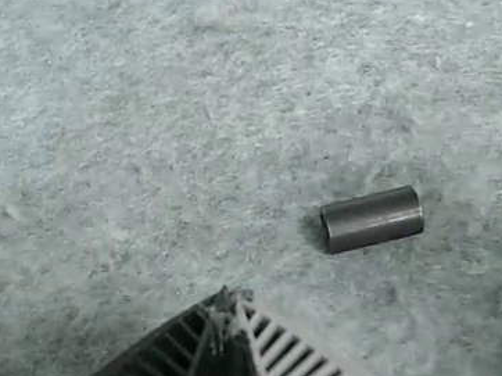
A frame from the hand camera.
the sleeve grasp width: 0.7 in
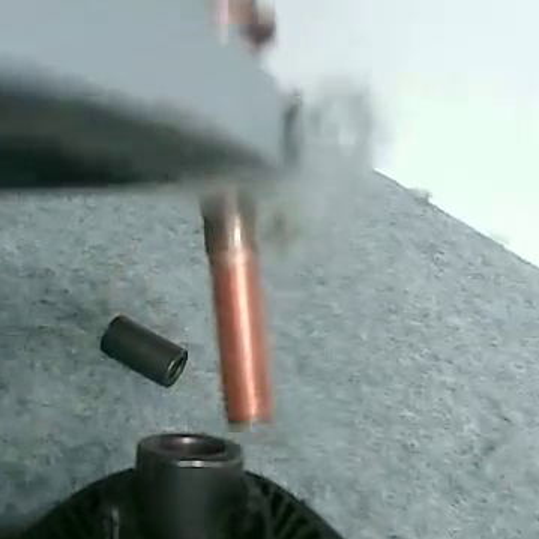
the loose sleeve grasp width: 0.7 in
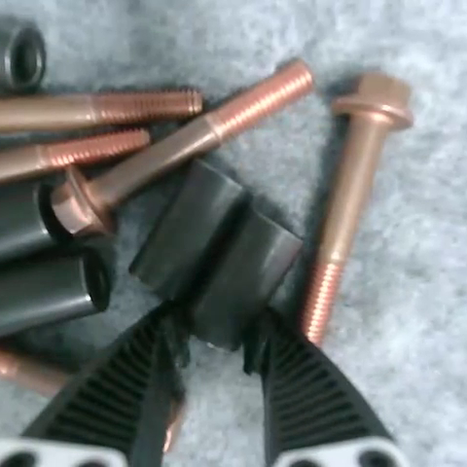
the black sleeve grasp width: 0.7 in
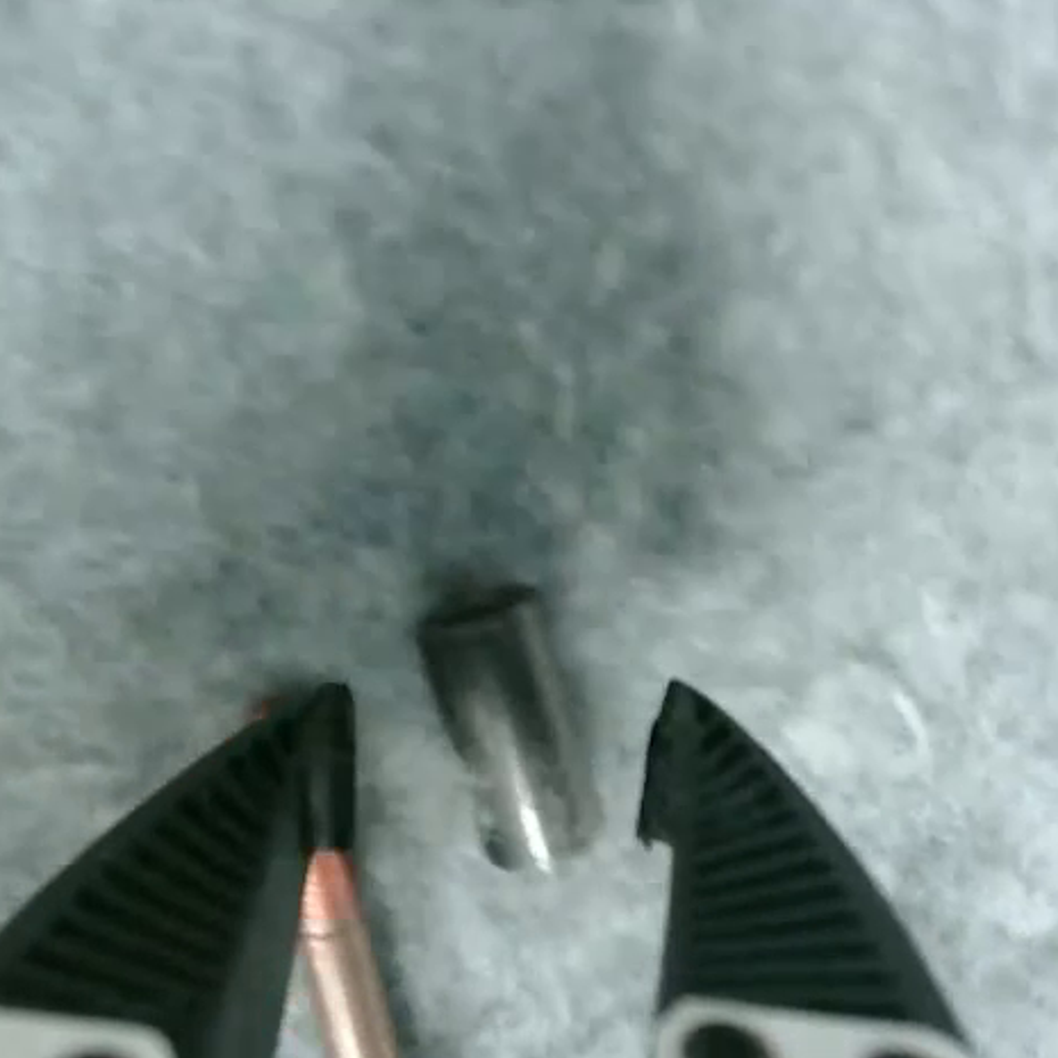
the dark sleeve grasp width: 0.7 in
